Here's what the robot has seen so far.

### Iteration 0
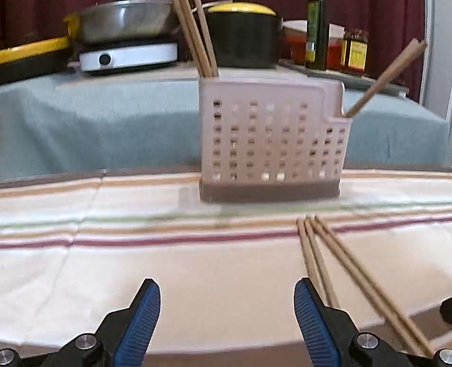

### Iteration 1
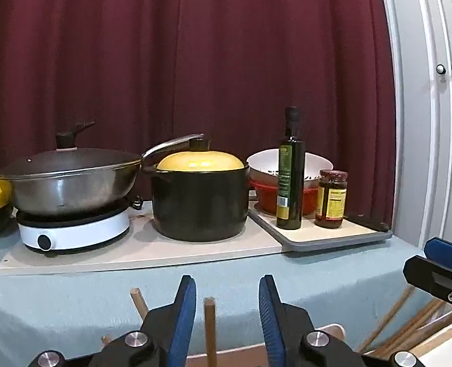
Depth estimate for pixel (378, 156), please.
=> approx. 0.914 metres
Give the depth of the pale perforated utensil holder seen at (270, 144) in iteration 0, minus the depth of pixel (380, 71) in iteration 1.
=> -0.538 metres
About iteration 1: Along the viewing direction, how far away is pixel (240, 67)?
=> approx. 0.897 metres
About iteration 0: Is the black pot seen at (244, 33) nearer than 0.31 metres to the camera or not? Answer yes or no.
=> no
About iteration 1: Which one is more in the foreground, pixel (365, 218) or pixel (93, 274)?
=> pixel (93, 274)
